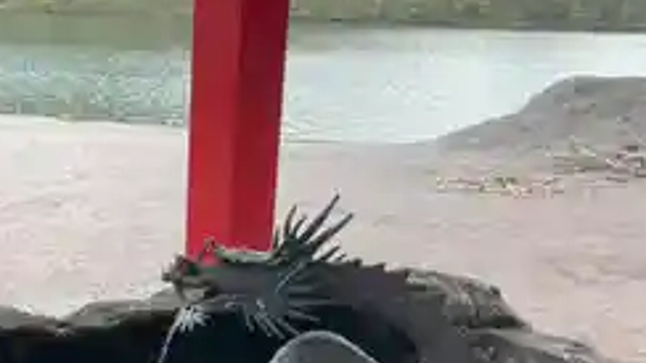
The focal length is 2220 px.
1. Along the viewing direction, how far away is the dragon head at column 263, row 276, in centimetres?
That's 331.1 cm.
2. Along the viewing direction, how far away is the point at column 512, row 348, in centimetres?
That's 339.6 cm.
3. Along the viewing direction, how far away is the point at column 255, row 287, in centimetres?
That's 330.9 cm.
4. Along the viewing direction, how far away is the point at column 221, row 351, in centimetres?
That's 337.3 cm.
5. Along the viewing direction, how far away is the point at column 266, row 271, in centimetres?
That's 331.5 cm.
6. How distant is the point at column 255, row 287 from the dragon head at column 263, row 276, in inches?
Around 0.8 in, point to point.
